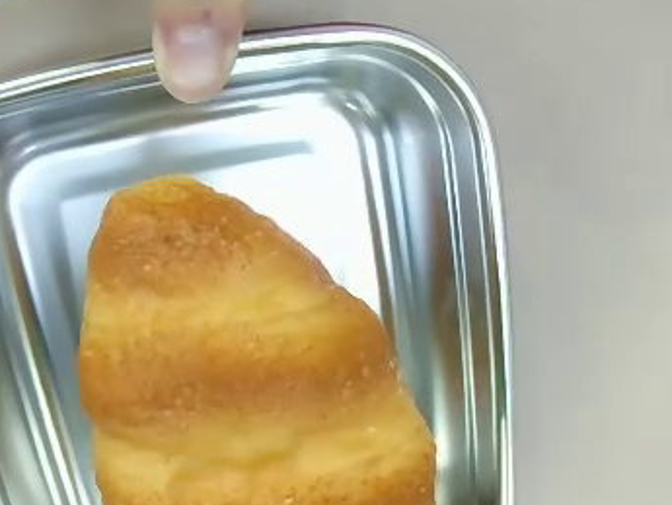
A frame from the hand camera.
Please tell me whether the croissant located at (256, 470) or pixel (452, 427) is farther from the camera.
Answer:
pixel (452, 427)
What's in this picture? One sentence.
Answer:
A golden-brown croissant-like pastry sits in a shiny metal tray on a plain light surface, with a fingertip at the top edge of the view.
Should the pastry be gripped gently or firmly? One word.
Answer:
Gently
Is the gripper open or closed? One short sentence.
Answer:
Can't tell, since only a single fingertip is visible at the top edge.
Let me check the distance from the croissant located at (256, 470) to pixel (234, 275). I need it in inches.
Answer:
1 inch
